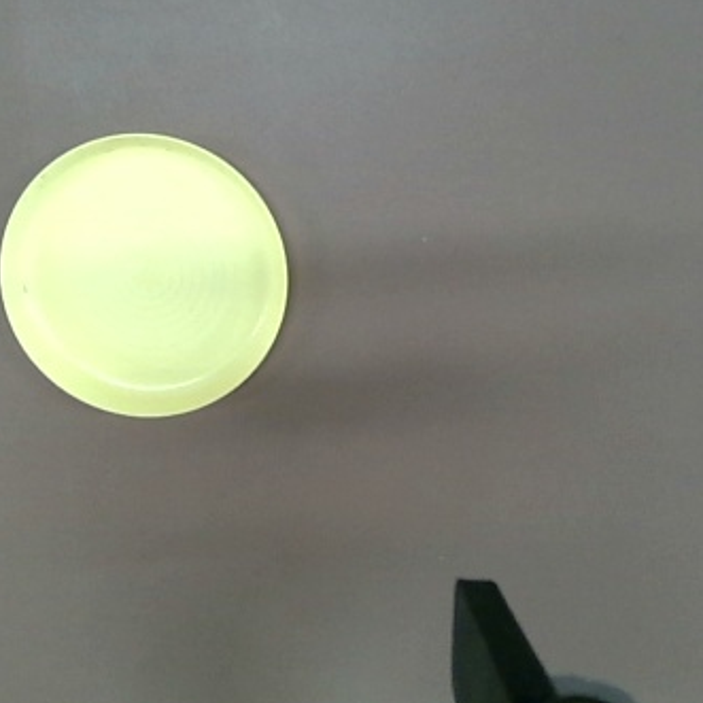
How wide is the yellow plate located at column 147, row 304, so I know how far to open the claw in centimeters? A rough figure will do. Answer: 19
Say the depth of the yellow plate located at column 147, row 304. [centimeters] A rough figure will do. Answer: 54
